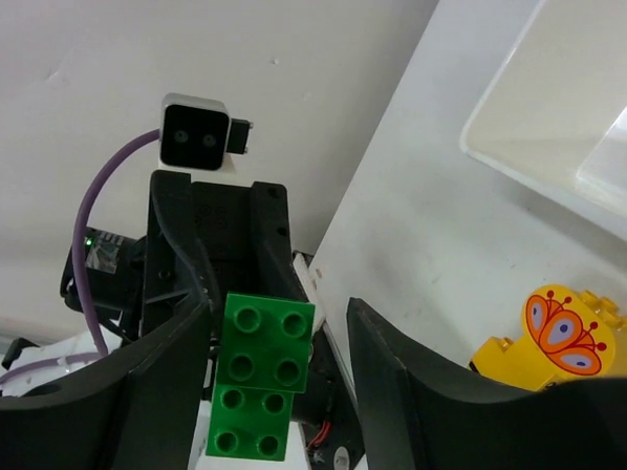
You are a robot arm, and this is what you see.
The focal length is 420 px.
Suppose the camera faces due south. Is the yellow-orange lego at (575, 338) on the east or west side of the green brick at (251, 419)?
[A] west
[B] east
[A]

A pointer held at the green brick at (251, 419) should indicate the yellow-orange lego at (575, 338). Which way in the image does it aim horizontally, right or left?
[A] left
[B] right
[B]

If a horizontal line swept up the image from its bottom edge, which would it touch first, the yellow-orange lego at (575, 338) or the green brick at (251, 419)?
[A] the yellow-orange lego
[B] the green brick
[B]

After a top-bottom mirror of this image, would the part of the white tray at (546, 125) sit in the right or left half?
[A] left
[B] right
[B]

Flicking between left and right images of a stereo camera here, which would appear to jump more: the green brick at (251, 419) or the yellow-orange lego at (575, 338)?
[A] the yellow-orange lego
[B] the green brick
[B]

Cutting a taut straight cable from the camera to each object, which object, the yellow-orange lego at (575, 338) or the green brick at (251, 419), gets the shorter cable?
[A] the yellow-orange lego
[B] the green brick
[B]

